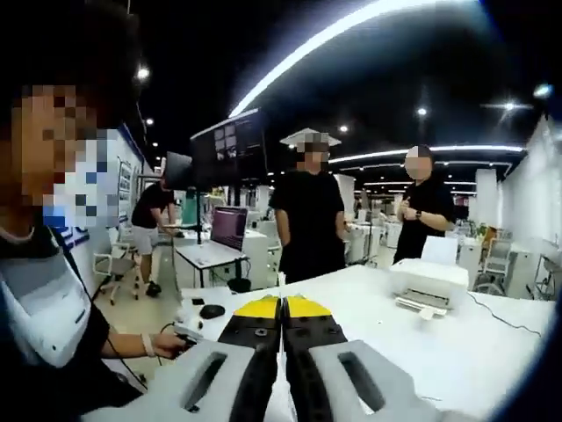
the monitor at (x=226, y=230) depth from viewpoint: 3 ft
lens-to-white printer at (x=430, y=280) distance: 2 ft
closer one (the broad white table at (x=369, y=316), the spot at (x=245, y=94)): The broad white table at (x=369, y=316)
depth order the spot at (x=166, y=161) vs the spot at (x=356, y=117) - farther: The spot at (x=356, y=117)
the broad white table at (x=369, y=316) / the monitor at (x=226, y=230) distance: 3 ft
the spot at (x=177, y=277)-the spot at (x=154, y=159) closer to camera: The spot at (x=177, y=277)
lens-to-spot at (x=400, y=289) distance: 2 ft
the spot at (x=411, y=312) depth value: 2 ft
